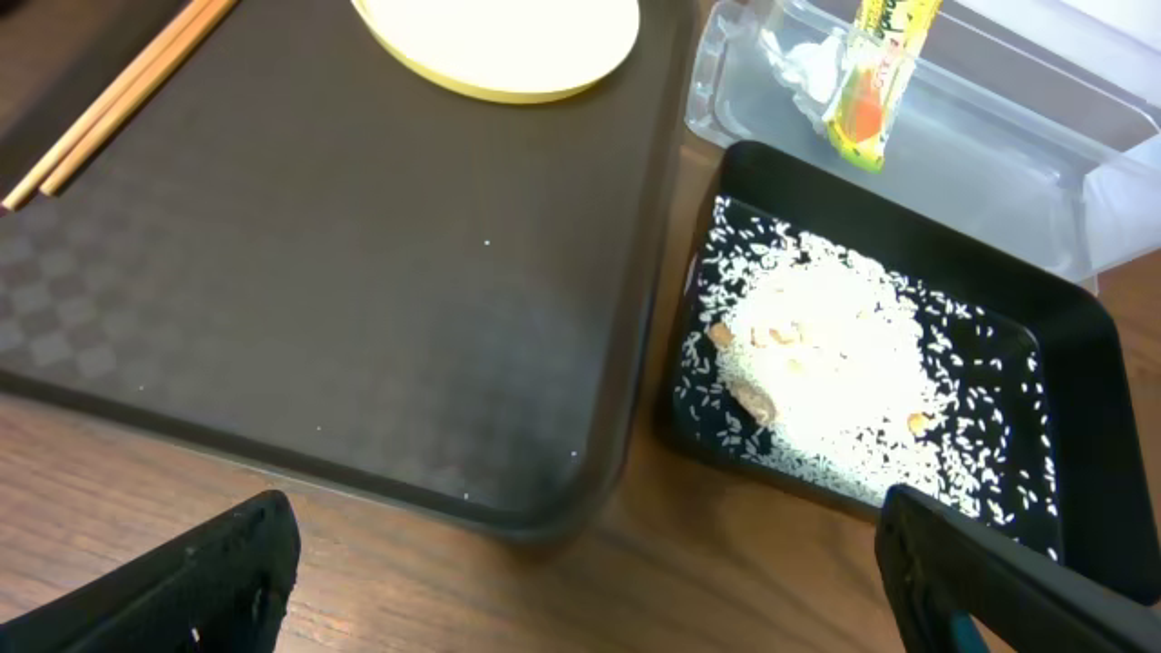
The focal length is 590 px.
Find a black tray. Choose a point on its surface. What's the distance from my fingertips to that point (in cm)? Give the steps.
Where the fingertips would meet: pixel (573, 539), depth: about 9.5 cm
Black tray: pixel (329, 282), depth: about 27.8 cm
Forward = object depth - fingertip depth = 27.8 - 9.5 = 18.3 cm
Right of the fingertips: about -11.6 cm
Down from the fingertips: about -5.4 cm
Total distance = sqrt(forward^2 + right^2 + down^2) = sqrt(18.3^2 + (-11.6)^2 + (-5.4)^2) = 22.3 cm
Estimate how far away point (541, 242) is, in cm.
31.8
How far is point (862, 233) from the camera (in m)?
0.369
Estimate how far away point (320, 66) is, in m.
0.326
